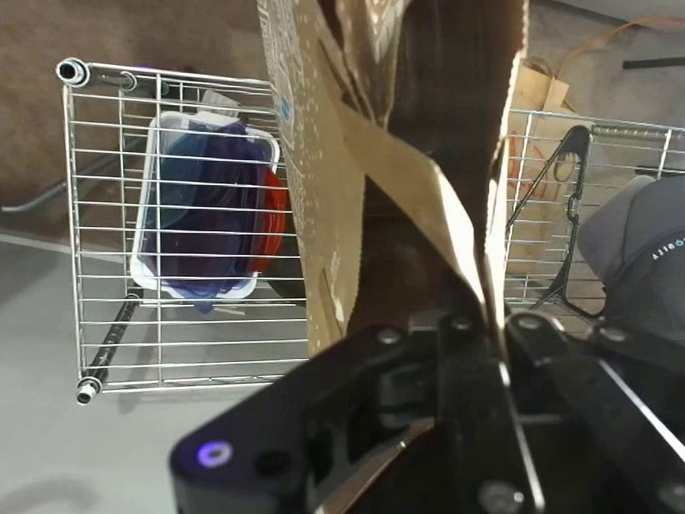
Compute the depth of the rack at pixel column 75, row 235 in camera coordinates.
roughly 25.5 in
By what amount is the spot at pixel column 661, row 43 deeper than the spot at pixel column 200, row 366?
roughly 29.3 in
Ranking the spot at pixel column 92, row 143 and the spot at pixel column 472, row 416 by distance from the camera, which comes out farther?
the spot at pixel column 92, row 143
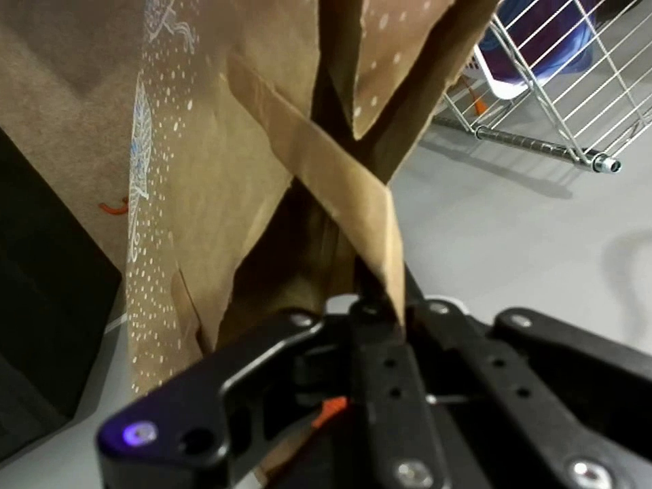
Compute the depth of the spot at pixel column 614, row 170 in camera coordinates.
roughly 27.2 in
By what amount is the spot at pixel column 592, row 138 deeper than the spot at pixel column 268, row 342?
roughly 35.0 in
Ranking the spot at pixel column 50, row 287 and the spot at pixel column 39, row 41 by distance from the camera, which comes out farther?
the spot at pixel column 39, row 41
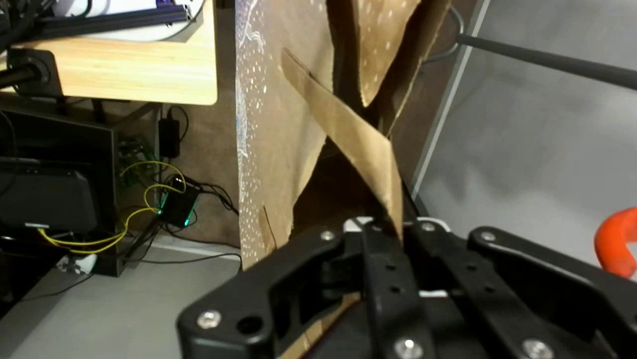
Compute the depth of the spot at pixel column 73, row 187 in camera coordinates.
roughly 48.1 in
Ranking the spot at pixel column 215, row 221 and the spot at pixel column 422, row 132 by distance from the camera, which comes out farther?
the spot at pixel column 215, row 221
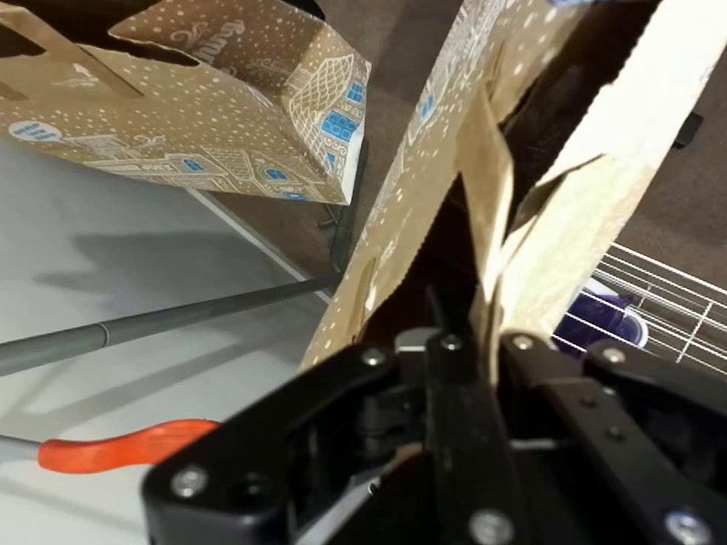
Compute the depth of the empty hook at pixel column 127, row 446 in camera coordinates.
roughly 10.7 in
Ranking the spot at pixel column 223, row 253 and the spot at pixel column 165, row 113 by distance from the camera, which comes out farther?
the spot at pixel column 223, row 253
